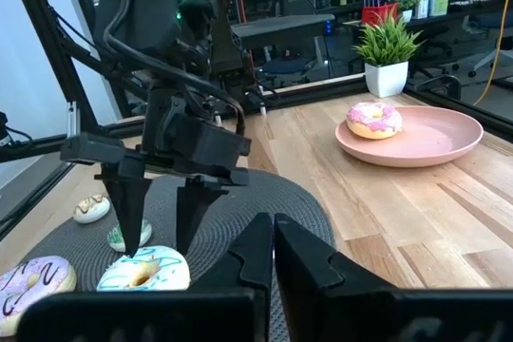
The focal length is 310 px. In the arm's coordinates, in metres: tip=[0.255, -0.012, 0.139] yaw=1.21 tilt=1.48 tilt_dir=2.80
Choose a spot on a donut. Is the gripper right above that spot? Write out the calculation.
Donut: pixel (43, 276)
Spot straight below the gripper: below the image
Error right in the image ≈ -0.236 m
Error up in the image ≈ 0.135 m
Image right, in the arm's axes = (cos(yaw), sin(yaw)) = (cos(1.21), sin(1.21)) = (0.353, 0.936)
Image up, in the arm's axes = (-sin(yaw), cos(yaw)) = (-0.936, 0.353)
Move = error right × image right + error up × image up = -0.236 × (0.353, 0.936) + 0.135 × (-0.936, 0.353) = (-0.210, -0.173) m
Target = tip + move = (0.255, -0.012) + (-0.210, -0.173) = (0.045, -0.185) m
Length of the move = √((-0.210)² + (-0.173)²) = 0.272 m
Lined up (within 0.02 m)? 0.272 ≥ 0.02, so no
